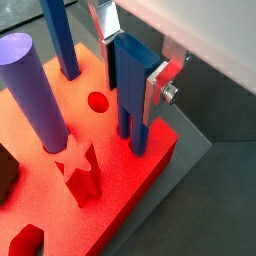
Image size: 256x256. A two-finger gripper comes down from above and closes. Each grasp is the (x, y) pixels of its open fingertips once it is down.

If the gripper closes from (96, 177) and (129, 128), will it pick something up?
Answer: No

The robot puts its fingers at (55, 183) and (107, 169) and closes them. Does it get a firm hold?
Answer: Yes

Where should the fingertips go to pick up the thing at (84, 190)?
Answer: [[57, 195], [106, 155]]

